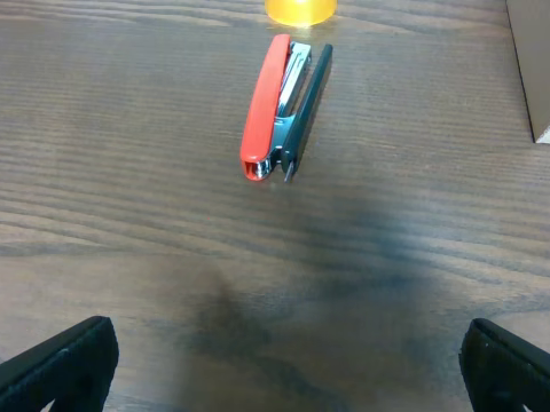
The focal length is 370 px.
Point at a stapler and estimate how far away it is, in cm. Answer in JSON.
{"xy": [276, 129], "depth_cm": 20.4}
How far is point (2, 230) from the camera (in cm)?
20.4
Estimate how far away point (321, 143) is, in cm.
22.0
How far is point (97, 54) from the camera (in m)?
0.268
